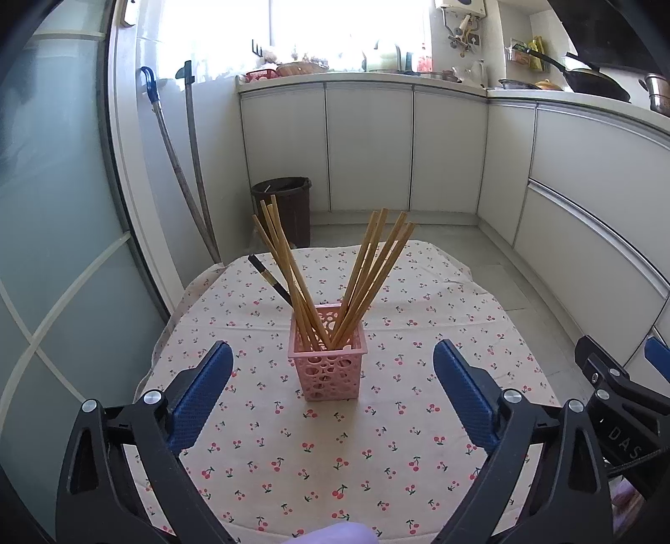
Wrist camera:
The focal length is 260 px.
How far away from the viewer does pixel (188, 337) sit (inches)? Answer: 15.1 inches.
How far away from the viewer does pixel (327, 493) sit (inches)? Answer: 7.7 inches.
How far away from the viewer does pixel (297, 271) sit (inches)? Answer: 11.4 inches.
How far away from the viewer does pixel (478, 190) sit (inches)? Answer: 46.2 inches.
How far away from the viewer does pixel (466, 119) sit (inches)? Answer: 38.1 inches.
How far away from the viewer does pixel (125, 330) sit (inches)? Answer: 12.4 inches.
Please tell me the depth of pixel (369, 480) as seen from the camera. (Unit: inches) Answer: 8.1 inches.
